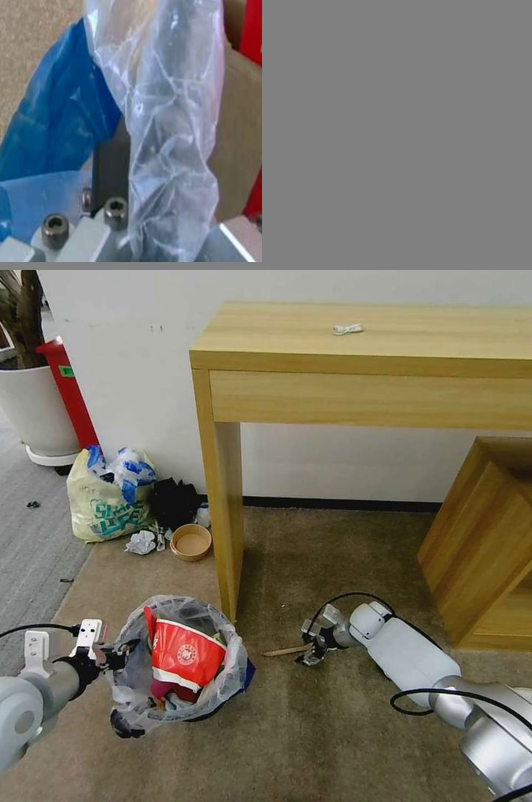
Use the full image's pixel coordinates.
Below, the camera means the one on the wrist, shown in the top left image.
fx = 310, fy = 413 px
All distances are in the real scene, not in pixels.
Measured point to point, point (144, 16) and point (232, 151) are 2 inches apart.
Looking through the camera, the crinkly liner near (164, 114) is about 4 inches away.
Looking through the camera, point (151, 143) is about 4 inches away.
